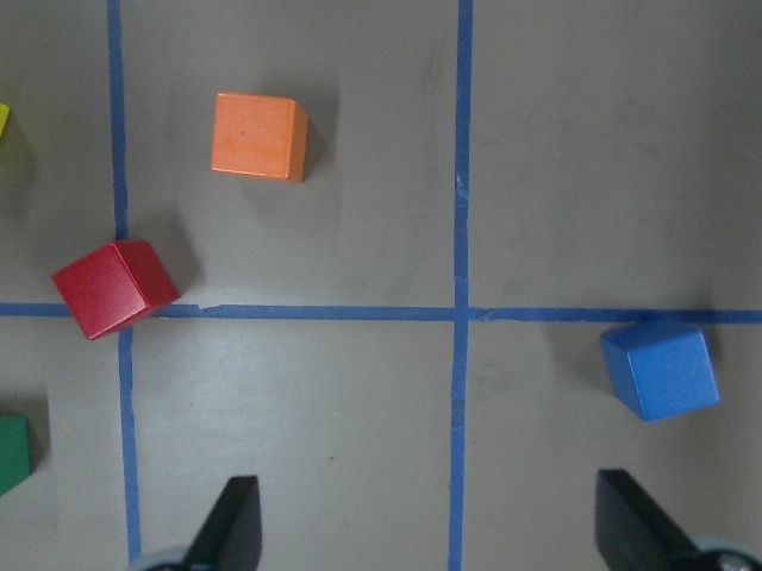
Looking at this photo, what's the depth of the red block located at x=114, y=286, in millimetres? No need to be exact.

Approximately 352 mm

In this image, is the blue block located at x=657, y=359 less than 100 mm from the tips of the fingers?

Nope

How much do I need to move up or down, in my own frame, to center the gripper on the red block located at x=114, y=286, in millimetres? No need to be exact.

36 mm up

How far left or right should I steer the arm to line up with the red block located at x=114, y=286, in millimetres? No need to be exact.

183 mm to the left

